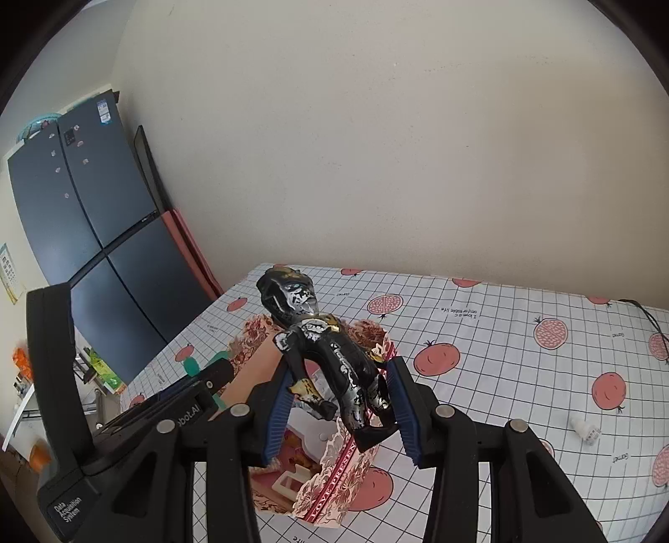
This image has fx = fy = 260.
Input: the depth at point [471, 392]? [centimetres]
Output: 29.7 centimetres
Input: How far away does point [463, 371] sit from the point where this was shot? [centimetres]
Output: 32.8 centimetres
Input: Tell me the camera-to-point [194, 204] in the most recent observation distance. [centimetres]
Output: 114.7 centimetres
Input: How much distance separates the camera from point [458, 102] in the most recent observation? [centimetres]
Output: 32.2 centimetres
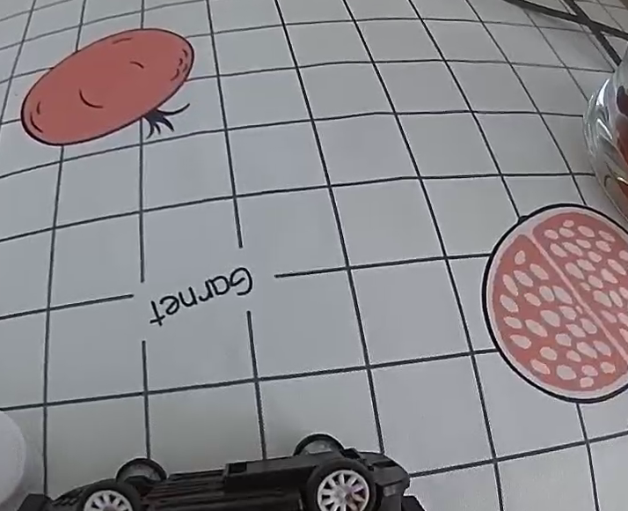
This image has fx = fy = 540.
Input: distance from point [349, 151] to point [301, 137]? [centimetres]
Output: 1.7 centimetres
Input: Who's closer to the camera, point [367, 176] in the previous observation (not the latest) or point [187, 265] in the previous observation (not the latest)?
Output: point [367, 176] in the previous observation (not the latest)
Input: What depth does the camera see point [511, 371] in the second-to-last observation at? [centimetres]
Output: 29.2 centimetres
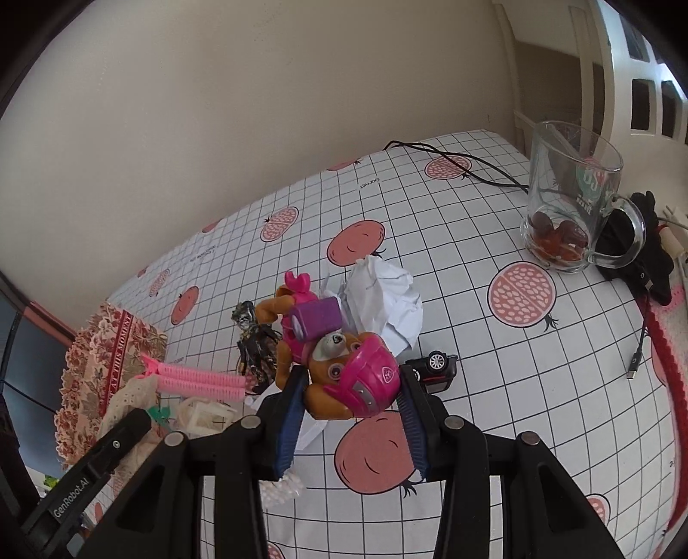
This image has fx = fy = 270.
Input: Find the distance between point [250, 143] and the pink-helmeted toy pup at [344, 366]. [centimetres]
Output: 48.9 centimetres
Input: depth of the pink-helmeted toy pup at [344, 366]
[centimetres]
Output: 10.1 centimetres
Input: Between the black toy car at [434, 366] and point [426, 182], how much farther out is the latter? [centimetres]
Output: 14.8 centimetres
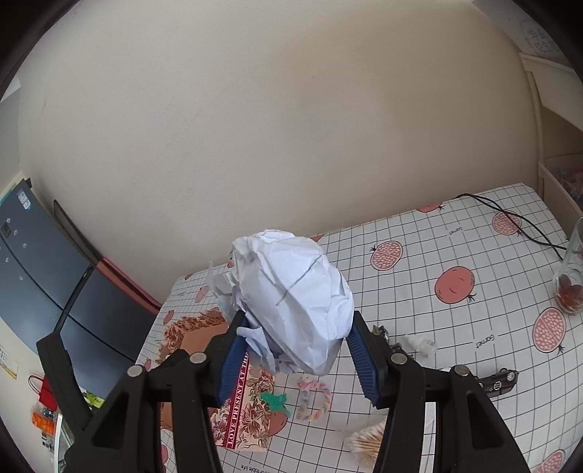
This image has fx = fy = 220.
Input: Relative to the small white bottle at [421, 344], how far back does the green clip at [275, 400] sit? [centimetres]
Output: 3.9 centimetres
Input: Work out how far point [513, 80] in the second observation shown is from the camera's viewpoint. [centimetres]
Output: 20.1 centimetres
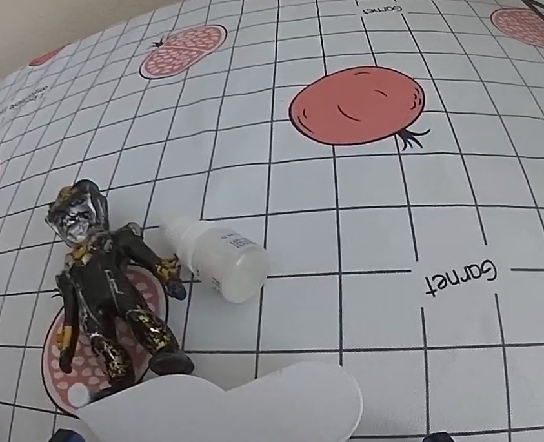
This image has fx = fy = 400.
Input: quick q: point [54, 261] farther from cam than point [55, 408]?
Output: yes
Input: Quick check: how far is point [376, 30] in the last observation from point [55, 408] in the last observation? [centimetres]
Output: 28.0 centimetres
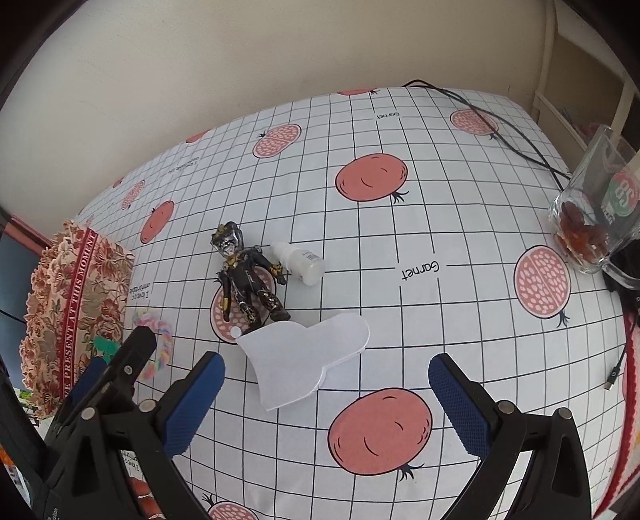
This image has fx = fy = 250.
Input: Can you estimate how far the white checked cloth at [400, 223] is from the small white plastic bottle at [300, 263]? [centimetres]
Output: 8.8 centimetres
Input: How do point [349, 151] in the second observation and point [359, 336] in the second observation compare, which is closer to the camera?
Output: point [359, 336] in the second observation
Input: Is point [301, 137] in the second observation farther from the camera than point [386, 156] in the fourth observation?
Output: no
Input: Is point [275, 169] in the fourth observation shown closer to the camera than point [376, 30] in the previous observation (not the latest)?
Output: no
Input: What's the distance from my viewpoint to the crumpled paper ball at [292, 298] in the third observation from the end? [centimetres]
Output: 9.7 centimetres
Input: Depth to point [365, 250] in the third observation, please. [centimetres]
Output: 28.4 centimetres
